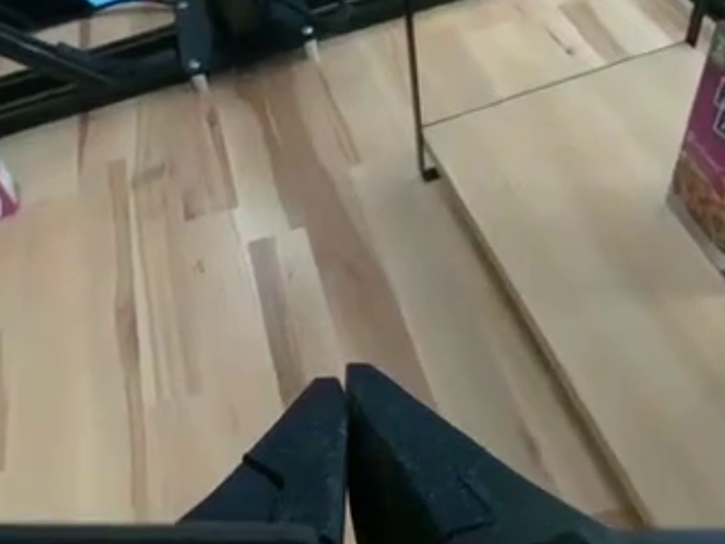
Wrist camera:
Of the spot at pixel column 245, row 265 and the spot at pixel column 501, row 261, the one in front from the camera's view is the spot at pixel column 501, row 261.
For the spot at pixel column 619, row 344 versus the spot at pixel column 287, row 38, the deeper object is the spot at pixel column 287, row 38.
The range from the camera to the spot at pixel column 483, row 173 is 47.4 cm.
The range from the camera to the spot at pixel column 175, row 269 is 51.5 cm.
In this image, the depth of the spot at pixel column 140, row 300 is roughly 50.0 cm.
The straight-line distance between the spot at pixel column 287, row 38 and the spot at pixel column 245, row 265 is 25.0 cm.
